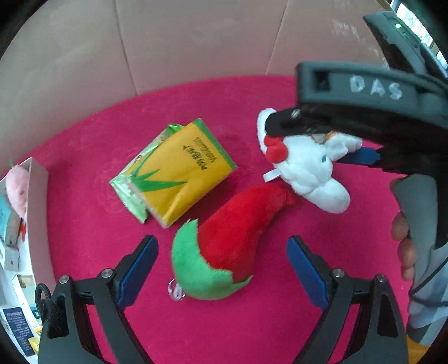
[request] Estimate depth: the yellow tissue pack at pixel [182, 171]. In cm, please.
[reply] 11.0 cm
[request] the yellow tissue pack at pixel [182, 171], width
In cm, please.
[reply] 4.7 cm
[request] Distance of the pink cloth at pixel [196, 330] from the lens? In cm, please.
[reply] 10.2 cm
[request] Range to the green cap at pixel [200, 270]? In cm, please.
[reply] 8.0 cm
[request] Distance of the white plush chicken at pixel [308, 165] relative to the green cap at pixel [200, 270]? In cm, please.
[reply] 10.7 cm
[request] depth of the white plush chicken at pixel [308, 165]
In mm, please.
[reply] 122 mm
